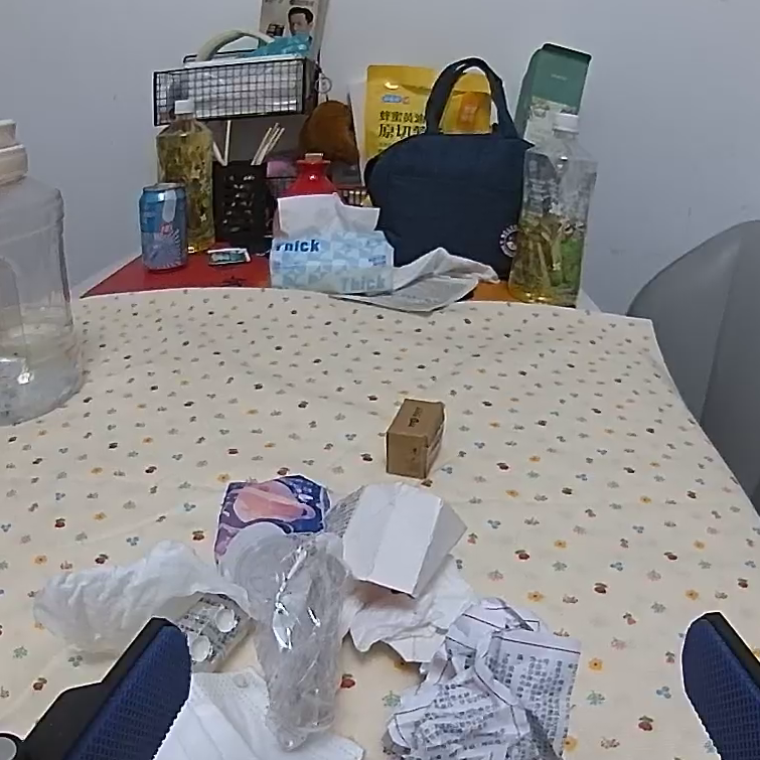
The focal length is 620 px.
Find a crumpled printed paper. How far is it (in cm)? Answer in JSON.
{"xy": [481, 722], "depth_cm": 18.8}
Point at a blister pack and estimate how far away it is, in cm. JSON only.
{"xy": [214, 626], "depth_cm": 23.7}
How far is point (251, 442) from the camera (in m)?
0.409
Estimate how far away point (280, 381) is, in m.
0.488
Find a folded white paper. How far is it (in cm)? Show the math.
Pixel: (398, 536)
Edge pixels: (383, 588), (419, 486)
Size in pixels = √((419 − 383)² + (588 − 486)²) = 108 px
Real size ≈ 4.7 cm
Distance from the camera = focal length × real size / size in pixels = 620 × 4.7 / 108 = 27.0 cm
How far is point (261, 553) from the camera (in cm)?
25.5
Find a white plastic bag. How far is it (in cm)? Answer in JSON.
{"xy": [120, 595], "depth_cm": 21.5}
